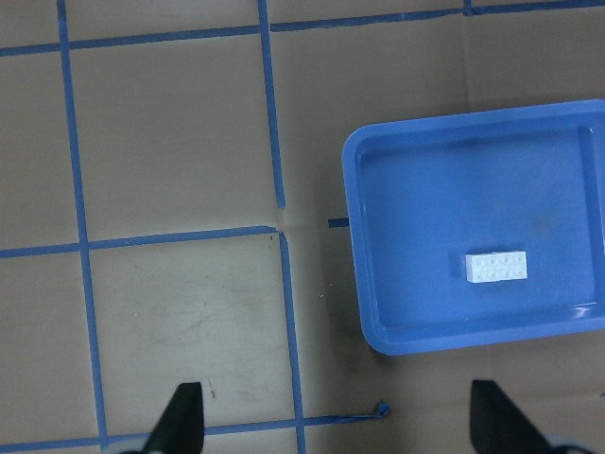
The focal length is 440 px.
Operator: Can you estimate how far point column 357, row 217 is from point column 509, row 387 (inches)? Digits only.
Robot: 11.3
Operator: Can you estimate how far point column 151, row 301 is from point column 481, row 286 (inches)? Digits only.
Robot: 15.9
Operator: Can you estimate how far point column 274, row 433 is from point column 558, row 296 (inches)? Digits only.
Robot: 15.2
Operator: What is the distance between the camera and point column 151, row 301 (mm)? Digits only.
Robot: 533
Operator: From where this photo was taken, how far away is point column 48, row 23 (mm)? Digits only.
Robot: 524
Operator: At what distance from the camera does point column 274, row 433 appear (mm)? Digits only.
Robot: 538
